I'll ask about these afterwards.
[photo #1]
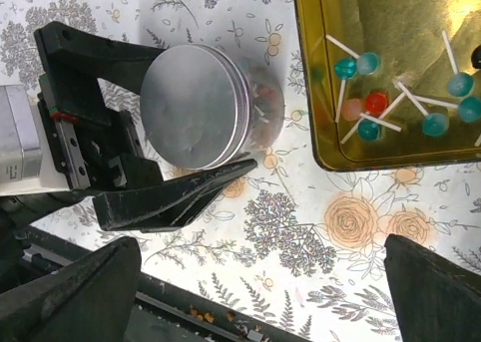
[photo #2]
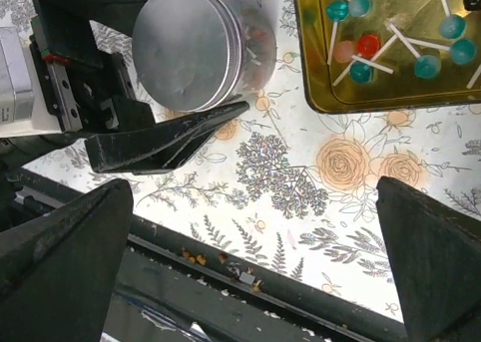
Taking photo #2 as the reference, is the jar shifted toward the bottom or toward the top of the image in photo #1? toward the bottom
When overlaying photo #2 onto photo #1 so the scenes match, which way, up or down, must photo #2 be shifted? down
